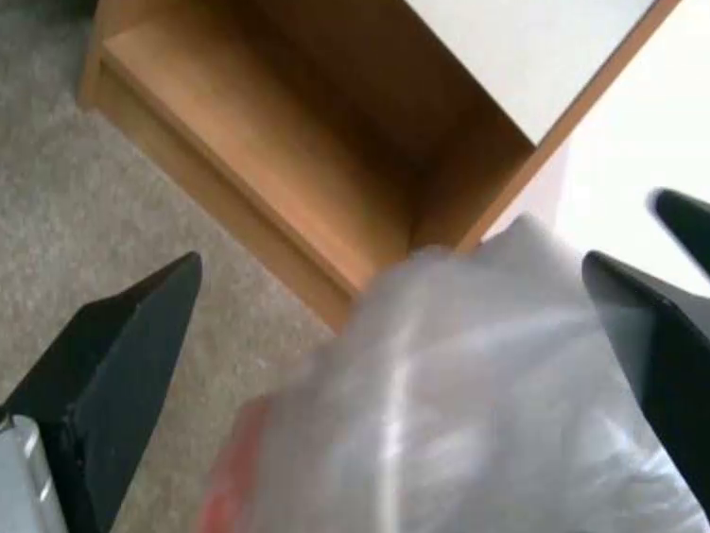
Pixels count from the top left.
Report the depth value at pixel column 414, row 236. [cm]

60.4 centimetres

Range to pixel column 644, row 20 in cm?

33.7 centimetres

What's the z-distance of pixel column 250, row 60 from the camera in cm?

60.5 centimetres

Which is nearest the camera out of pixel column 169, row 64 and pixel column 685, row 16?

pixel column 169, row 64

